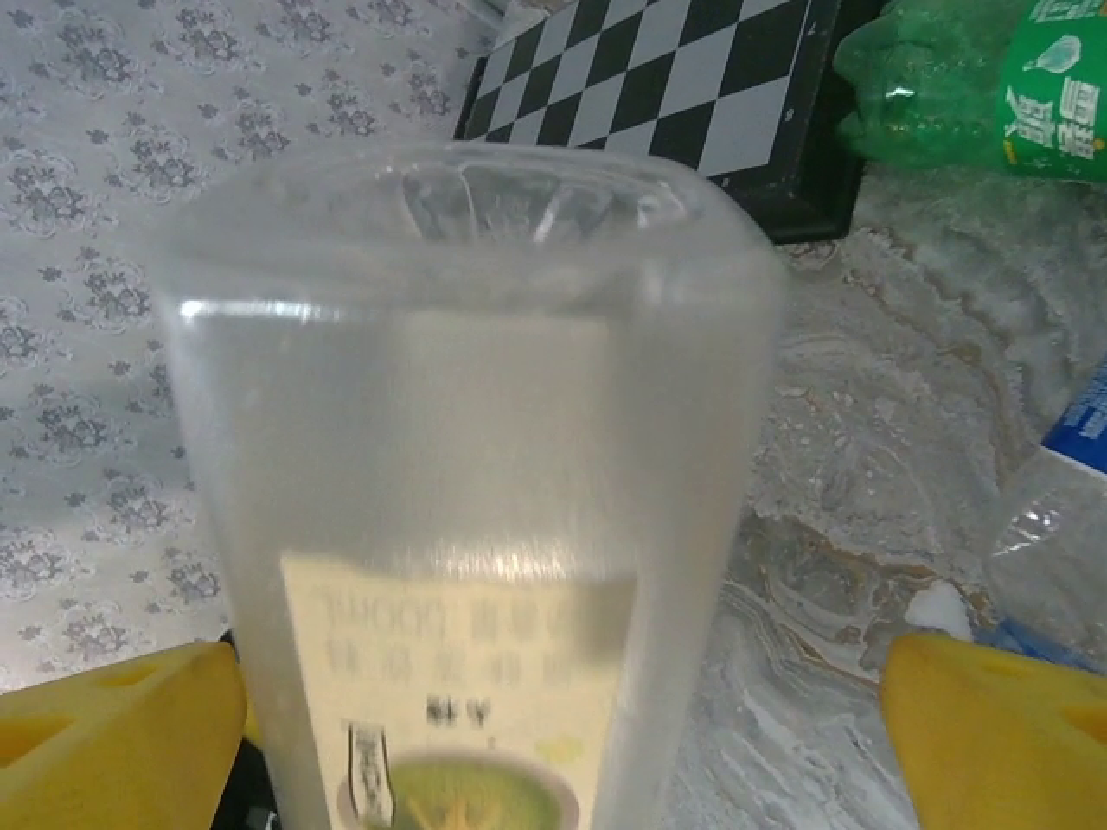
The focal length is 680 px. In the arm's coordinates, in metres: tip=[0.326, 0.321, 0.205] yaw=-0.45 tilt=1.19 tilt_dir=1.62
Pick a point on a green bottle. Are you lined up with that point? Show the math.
Green bottle: at (986, 87)
Spot straight below the gripper: (1048, 725)
Offset right in the image ≈ 0.061 m (as if seen from straight overhead; perspective puts the point's pixel left of the landing spot)
Offset up in the image ≈ 0.170 m
Image right, in the arm's axes = (cos(yaw), sin(yaw)) = (cos(-0.45), sin(-0.45)) = (0.900, -0.435)
Image up, in the arm's axes = (-sin(yaw), cos(yaw)) = (0.435, 0.900)
Move = offset right · image right + offset up · image up = 0.061 · (0.900, -0.435) + 0.170 · (0.435, 0.900) = (0.129, 0.126) m
New position = tip + move = (0.326, 0.321) + (0.129, 0.126) = (0.455, 0.447) m
Length of the move = √(0.129² + 0.126²) = 0.180 m
Lined up (within 0.02 m)? 0.180 ≥ 0.02, so no
